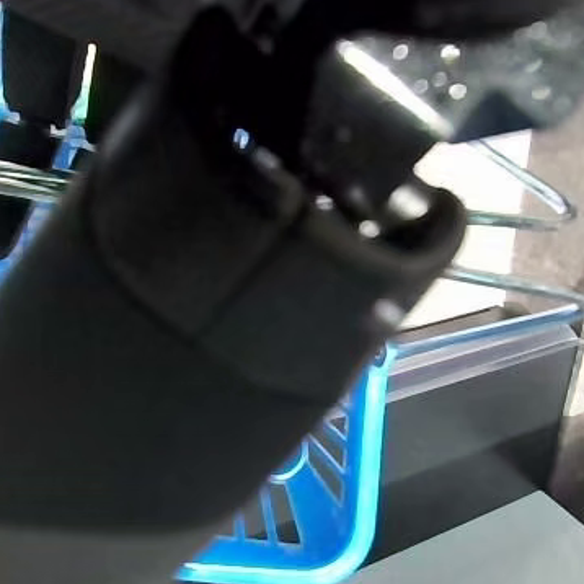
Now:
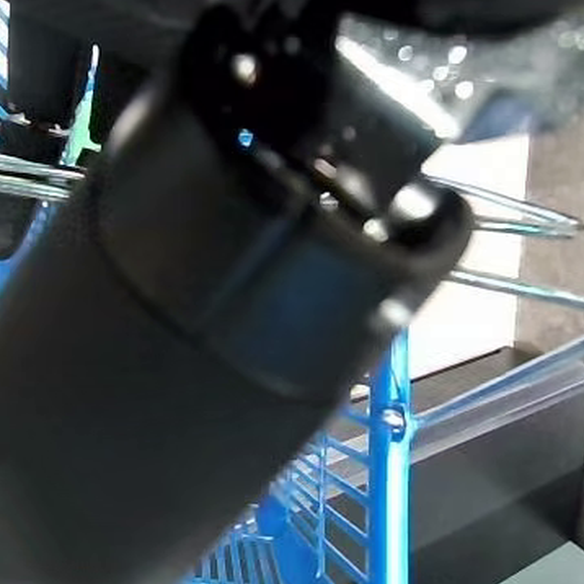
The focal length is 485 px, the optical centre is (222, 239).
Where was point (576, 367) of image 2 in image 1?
[559, 328]
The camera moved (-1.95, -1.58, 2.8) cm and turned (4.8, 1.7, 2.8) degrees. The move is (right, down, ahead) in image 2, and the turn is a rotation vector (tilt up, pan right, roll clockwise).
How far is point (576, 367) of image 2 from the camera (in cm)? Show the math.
In image 1: (559, 328)
Lens distortion: small
With the camera's turn undone = (559, 328) rotated by (-4.8, -1.7, -2.8) degrees = (549, 352)
Shift in x = 549 - 576 = -27 px
Pixels from centre = 549 - 222 = 327 px
Depth = (focal length * move right - pixels from centre * move ahead) / shift = (485 * (-1.95) - 327 * 2.8) / (-27) = (-945.75 - 915.6) / (-27) = -1861.35 / (-27) = 68.9 cm
